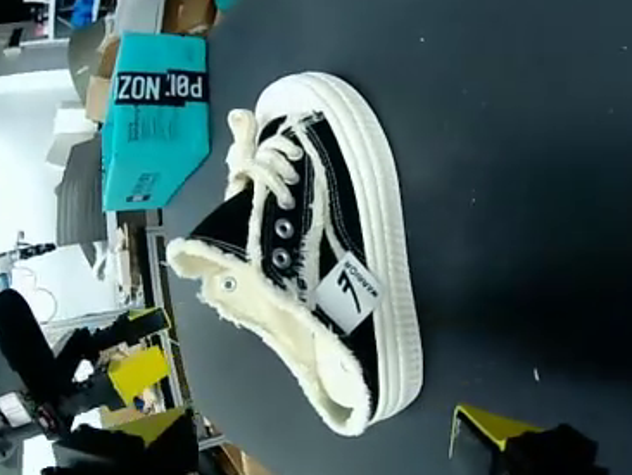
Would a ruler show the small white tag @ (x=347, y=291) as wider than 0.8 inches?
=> Yes.
